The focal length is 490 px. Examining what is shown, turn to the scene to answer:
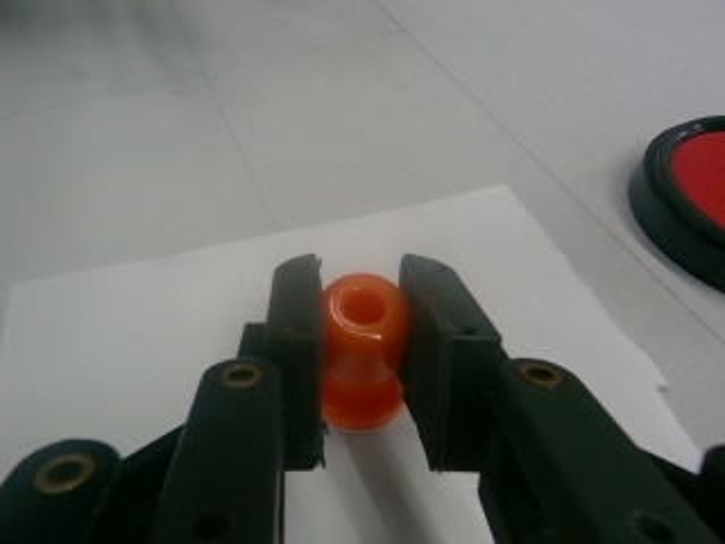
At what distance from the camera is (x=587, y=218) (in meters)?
0.158

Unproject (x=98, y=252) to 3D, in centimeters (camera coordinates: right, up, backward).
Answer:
(-7.8, 0.6, -13.8)

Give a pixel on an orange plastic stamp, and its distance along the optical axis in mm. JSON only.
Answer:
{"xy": [361, 350], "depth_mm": 80}

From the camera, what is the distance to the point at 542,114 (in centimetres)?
18.9

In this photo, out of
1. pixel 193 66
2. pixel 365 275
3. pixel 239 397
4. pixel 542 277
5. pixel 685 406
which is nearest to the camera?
pixel 239 397

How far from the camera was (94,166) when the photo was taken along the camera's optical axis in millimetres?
159

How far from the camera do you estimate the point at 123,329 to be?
0.403ft

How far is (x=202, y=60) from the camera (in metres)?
0.201

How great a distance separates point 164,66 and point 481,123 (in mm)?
130

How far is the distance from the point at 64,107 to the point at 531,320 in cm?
18.1

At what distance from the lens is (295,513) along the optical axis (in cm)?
10.1

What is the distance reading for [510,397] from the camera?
0.212 feet

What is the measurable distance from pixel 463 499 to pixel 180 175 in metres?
0.126

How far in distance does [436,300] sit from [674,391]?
0.261ft

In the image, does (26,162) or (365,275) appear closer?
(365,275)

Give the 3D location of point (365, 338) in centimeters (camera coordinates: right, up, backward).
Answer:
(0.0, -1.1, -7.9)

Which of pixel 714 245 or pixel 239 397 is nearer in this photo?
pixel 239 397

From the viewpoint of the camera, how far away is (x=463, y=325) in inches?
2.89

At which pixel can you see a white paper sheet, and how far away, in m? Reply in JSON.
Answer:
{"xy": [118, 329], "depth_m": 0.123}
